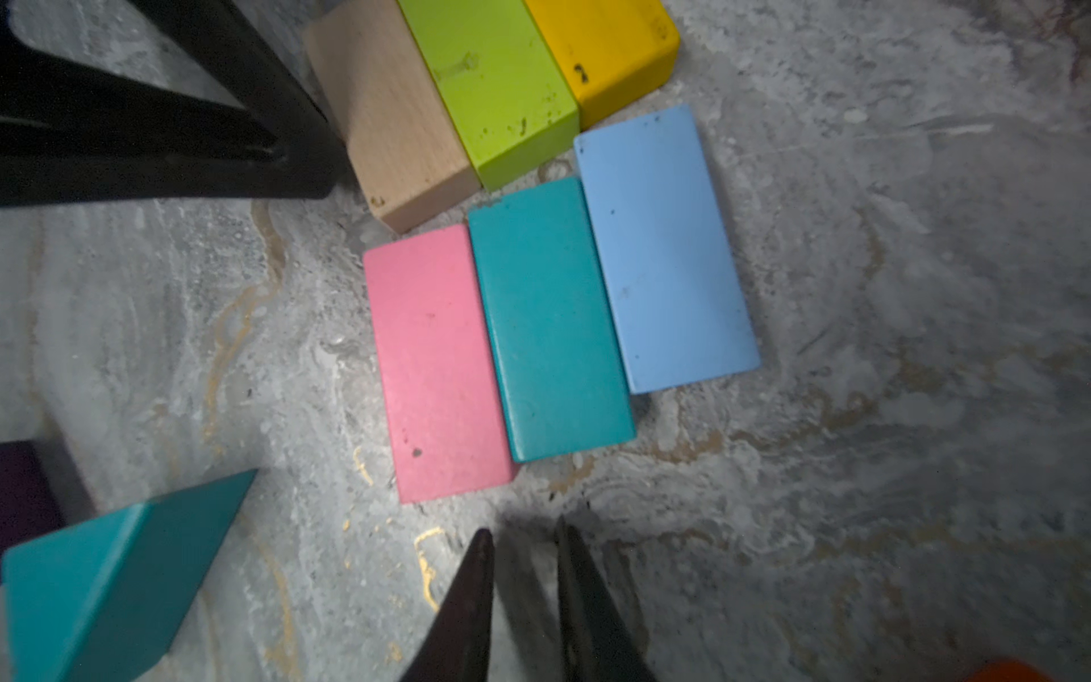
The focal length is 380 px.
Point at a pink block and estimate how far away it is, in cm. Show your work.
Pixel: (438, 365)
Opposite edges: (407, 239), (461, 493)
Size in the image = sqrt((461 - 407)^2 + (493 - 239)^2) = 260 px
True size: about 5.9 cm
Distance from the camera = focal length * true size / size in the image = 380 * 5.9 / 260 = 8.6 cm
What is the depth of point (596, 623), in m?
0.07
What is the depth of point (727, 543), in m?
0.09
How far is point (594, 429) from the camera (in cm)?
8.7
